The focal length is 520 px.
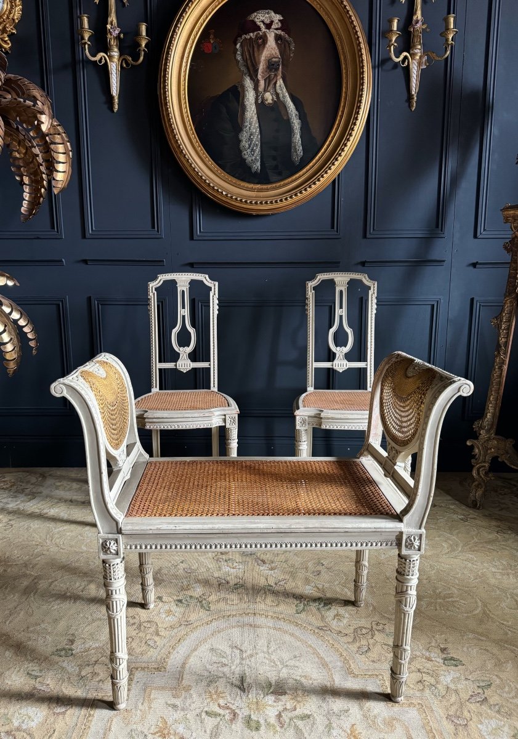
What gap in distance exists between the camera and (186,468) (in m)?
1.69

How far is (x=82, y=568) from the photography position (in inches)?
84.4

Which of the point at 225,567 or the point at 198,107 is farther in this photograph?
the point at 198,107

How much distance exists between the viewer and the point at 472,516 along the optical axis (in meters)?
2.62

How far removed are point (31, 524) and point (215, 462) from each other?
52.3 inches

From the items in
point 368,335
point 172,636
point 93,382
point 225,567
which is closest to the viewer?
point 93,382

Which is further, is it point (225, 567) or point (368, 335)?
point (368, 335)

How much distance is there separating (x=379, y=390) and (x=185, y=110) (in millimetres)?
2065

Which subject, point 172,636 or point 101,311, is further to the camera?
point 101,311

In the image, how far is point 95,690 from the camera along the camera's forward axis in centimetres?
151

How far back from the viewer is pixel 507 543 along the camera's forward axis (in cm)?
236

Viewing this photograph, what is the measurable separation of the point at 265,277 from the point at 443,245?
3.44 feet

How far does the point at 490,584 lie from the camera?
203 cm

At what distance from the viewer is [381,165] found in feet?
9.78

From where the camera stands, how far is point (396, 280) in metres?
3.08

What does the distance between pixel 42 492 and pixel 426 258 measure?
2568 millimetres

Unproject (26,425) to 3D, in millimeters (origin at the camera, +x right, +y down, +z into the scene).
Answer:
(-1443, 350, 3232)

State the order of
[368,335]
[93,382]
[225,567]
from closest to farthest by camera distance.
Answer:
[93,382]
[225,567]
[368,335]

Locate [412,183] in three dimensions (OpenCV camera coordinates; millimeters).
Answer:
(885, -1071, 2988)

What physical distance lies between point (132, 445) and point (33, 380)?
1.75 metres

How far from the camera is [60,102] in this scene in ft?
9.67

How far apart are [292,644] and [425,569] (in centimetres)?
74

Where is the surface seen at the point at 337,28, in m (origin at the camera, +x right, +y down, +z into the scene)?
(0.42, -1.85, 2.82)
